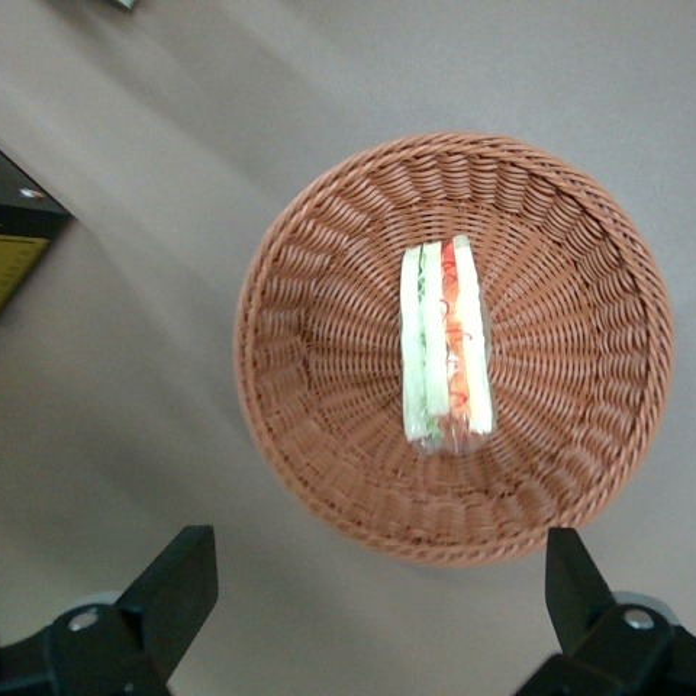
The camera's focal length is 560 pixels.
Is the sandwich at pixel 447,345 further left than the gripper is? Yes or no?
No.

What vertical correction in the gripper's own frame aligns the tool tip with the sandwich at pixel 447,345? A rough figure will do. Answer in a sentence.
The up/down move of the end effector in its own frame that lines it up with the sandwich at pixel 447,345 is 0.03 m up.

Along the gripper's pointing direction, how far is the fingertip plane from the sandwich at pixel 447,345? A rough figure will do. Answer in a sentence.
The axial distance from the jaws to the sandwich at pixel 447,345 is 0.18 m.

